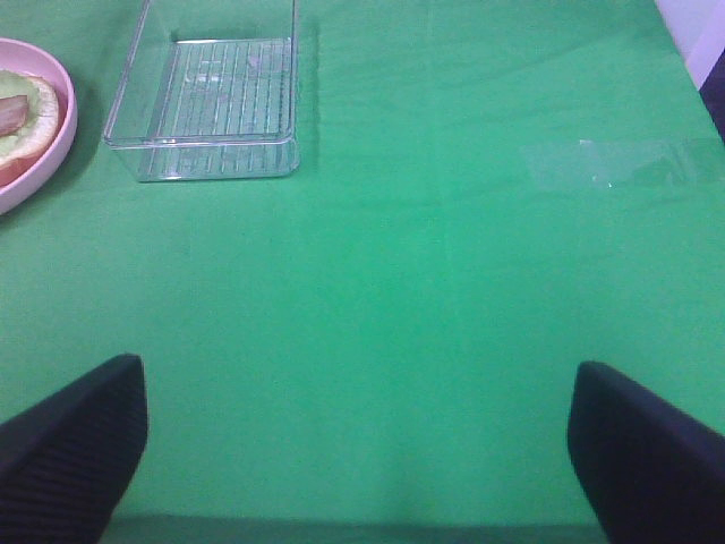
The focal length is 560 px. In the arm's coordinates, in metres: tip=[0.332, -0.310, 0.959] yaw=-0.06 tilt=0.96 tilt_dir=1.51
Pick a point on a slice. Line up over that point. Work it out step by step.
Slice: at (24, 146)
Going straight down, the gripper lands at: (351, 543)
Gap right in the picture ~ -0.244 m
Gap up in the picture ~ 0.262 m
Picture right, in the arm's axes = (cos(yaw), sin(yaw)) = (cos(-0.06), sin(-0.06)) = (0.998, -0.060)
Picture up, in the arm's axes = (-sin(yaw), cos(yaw)) = (0.060, 0.998)
Move = gap right * picture right + gap up * picture up = -0.244 * (0.998, -0.060) + 0.262 * (0.060, 0.998) = (-0.228, 0.276) m
New position = tip + move = (0.332, -0.310) + (-0.228, 0.276) = (0.104, -0.034) m
Distance to move = sqrt((-0.228)**2 + 0.276**2) = 0.358 m
Already lined up (within 0.02 m)? 0.358 >= 0.02, so no
